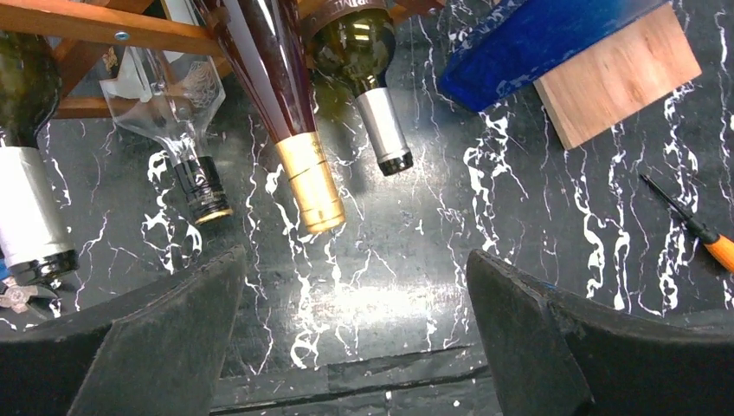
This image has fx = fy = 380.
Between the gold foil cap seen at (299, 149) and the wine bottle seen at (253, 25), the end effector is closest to the gold foil cap.
